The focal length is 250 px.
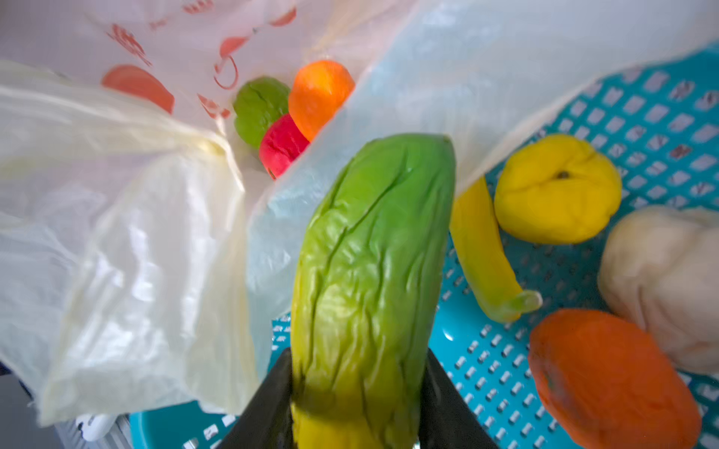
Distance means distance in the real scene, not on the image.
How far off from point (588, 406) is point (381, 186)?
0.486 ft

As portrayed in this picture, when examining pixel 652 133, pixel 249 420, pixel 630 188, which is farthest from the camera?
pixel 630 188

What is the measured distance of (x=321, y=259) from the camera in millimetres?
76

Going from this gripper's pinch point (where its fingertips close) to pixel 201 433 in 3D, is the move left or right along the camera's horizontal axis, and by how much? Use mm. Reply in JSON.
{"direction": "left", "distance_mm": 103}

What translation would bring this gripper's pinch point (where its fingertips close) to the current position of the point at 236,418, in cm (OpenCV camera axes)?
(-8.6, 8.5, 8.7)

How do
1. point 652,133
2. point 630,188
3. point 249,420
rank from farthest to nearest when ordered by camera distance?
point 630,188, point 652,133, point 249,420

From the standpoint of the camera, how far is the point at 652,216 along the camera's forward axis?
13.8 centimetres

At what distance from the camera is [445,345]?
0.201 m

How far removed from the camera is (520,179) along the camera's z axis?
0.156m

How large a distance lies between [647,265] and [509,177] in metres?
0.078

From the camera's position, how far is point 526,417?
6.86 inches

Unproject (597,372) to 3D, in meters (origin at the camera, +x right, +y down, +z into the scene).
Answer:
(0.117, 0.070, 0.122)

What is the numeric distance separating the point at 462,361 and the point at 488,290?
0.064 meters

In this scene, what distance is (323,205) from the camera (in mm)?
81

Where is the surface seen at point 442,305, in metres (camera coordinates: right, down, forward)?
(0.071, 0.068, 0.209)

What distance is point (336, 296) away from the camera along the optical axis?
0.239ft

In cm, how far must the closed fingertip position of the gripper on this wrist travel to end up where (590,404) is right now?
12.1

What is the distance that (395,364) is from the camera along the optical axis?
0.233 feet

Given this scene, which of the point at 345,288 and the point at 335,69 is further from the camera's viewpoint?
the point at 335,69

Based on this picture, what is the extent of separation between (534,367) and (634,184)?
0.128 metres

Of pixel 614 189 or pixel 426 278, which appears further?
pixel 614 189

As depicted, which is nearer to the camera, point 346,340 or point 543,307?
point 346,340

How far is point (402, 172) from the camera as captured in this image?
77 millimetres

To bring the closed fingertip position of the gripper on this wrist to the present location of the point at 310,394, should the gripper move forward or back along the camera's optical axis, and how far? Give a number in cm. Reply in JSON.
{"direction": "back", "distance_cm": 2.1}

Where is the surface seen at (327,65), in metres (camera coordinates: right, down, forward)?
(-0.020, -0.100, 0.176)

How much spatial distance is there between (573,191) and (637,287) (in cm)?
5.7
